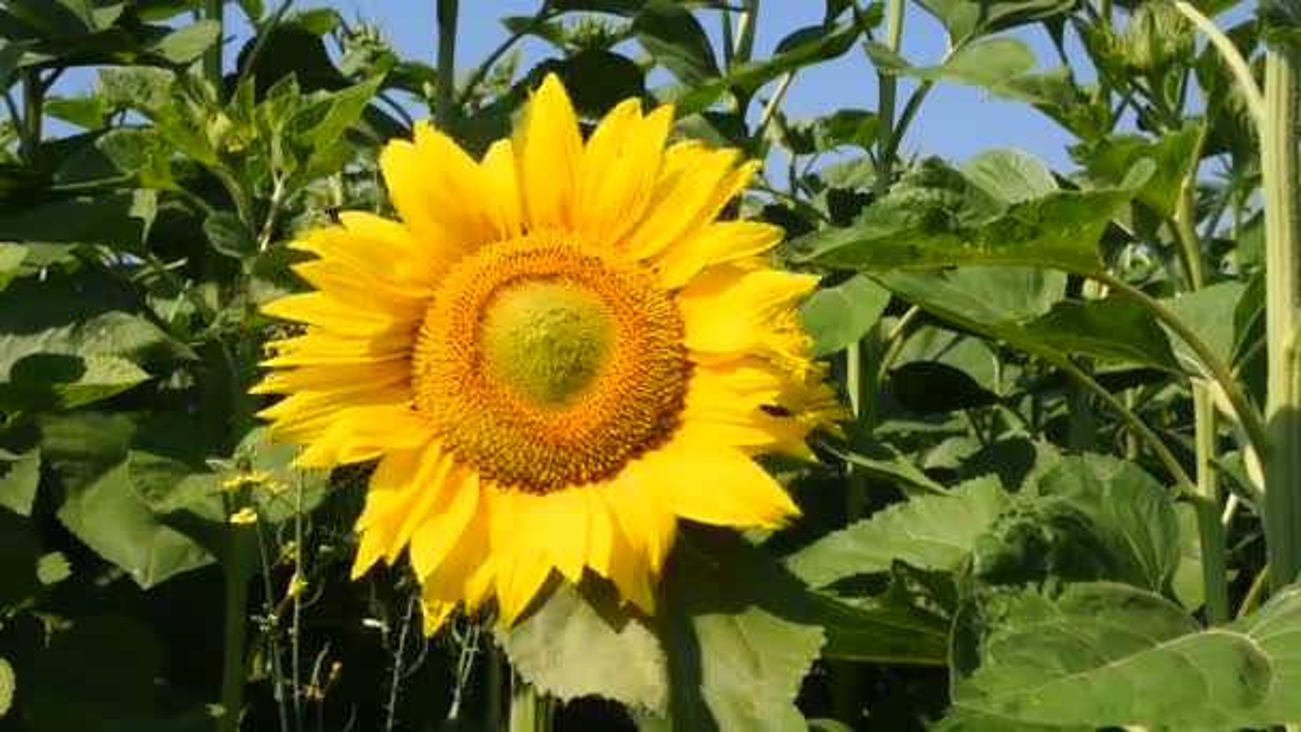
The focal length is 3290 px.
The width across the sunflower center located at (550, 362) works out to 12 cm.
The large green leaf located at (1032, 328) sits 158 cm from the camera.
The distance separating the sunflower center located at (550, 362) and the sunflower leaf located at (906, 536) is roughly 31 cm.
